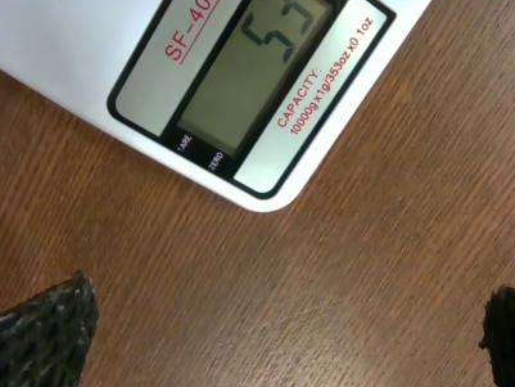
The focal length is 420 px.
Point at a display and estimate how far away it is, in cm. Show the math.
Location: (285, 17)
Opposite edges: (225, 44), (284, 81)
Apparent span = √((284 - 225)² + (81 - 44)²) = 70 px
Real span ≈ 1.9 cm
Depth = focal length × real span / apparent span = 420 × 1.9 / 70 = 11.4 cm
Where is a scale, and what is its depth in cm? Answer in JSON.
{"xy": [211, 36], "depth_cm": 11.5}
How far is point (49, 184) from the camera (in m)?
0.143
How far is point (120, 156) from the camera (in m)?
0.142
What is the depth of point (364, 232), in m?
0.151
